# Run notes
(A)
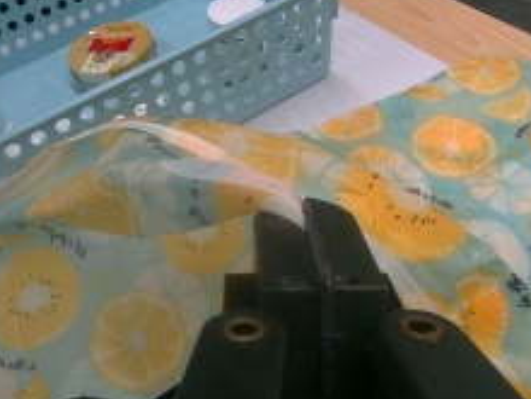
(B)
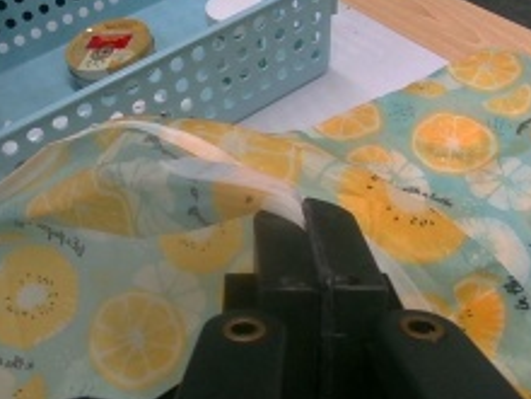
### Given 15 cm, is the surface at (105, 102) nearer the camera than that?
no

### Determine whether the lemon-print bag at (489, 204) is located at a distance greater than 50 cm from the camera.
no

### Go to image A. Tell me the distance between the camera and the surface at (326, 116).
37.4 cm, roughly.

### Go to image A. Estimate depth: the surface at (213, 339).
6.9 cm, roughly.

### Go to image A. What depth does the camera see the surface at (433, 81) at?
It's about 37.1 cm away.

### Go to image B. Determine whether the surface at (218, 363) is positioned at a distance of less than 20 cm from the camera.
yes

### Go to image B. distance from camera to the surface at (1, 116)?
Somewhere near 40.4 cm.

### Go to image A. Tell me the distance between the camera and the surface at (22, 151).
Close to 28.1 cm.

